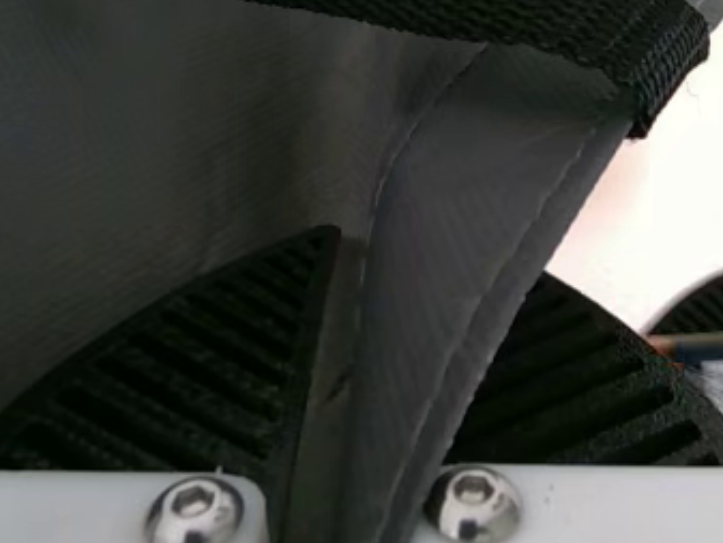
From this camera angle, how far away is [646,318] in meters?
0.42

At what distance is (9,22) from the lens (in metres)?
0.19

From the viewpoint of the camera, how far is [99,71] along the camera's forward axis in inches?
7.73

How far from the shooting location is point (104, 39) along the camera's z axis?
0.20 m
